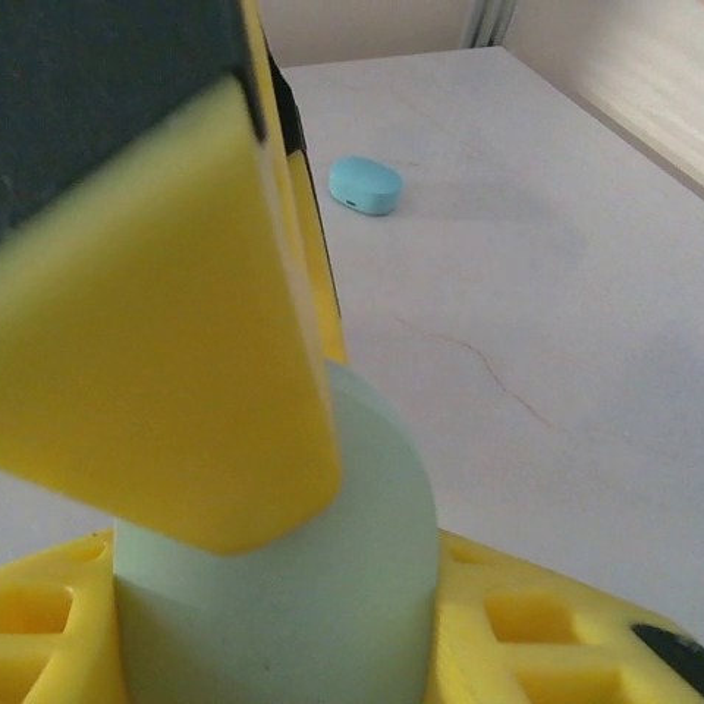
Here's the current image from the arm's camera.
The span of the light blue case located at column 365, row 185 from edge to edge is 5.8 cm.
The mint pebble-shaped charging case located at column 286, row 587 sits 6.9 cm from the camera.
